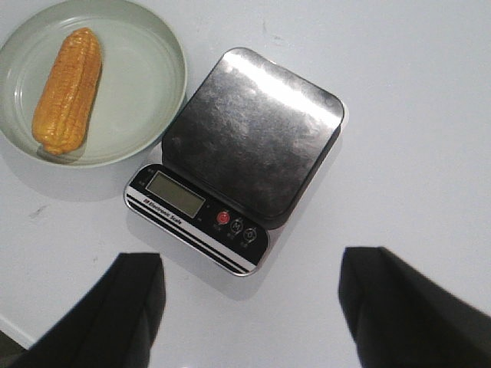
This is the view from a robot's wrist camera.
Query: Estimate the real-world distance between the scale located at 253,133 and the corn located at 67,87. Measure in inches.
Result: about 7.1 in
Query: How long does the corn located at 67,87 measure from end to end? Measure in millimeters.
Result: about 133 mm
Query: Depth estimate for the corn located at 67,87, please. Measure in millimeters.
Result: about 357 mm
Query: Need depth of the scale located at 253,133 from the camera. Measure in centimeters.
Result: about 35.5 cm
